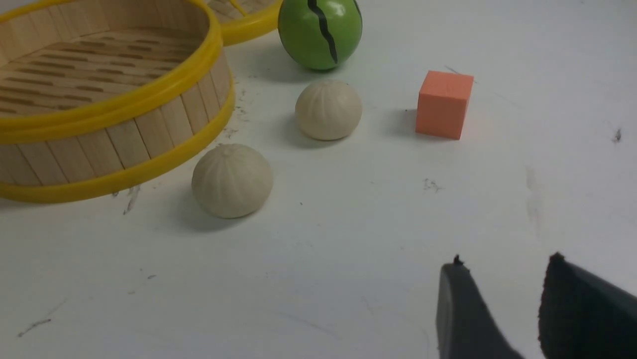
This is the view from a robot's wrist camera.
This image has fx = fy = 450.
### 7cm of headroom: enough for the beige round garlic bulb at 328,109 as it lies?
Yep

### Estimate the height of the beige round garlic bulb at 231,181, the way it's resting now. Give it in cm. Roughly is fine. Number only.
4

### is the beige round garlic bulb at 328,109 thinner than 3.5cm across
Nope

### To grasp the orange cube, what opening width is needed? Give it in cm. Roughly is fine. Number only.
3

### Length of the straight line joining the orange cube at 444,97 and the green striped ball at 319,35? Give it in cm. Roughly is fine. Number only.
12

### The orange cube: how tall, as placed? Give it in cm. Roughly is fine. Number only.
4

